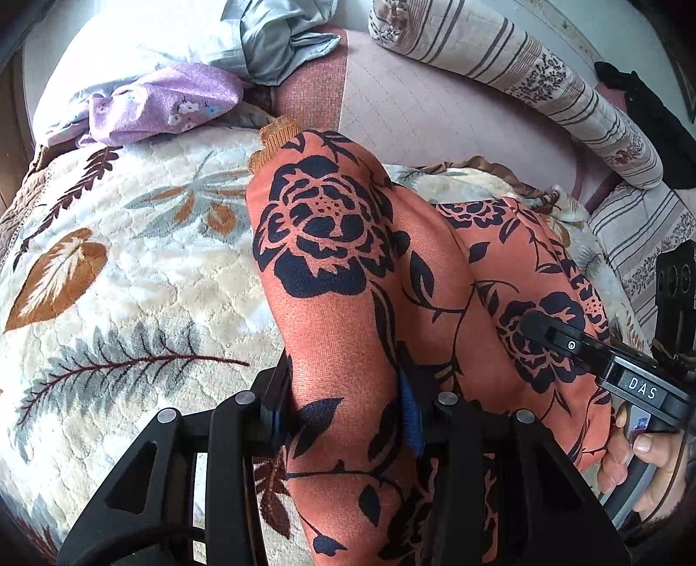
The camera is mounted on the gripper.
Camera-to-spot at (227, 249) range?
Approximately 21.6 centimeters
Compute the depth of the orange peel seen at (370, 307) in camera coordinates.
No orange peel visible
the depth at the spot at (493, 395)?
Approximately 11.8 centimeters
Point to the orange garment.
(338, 270)
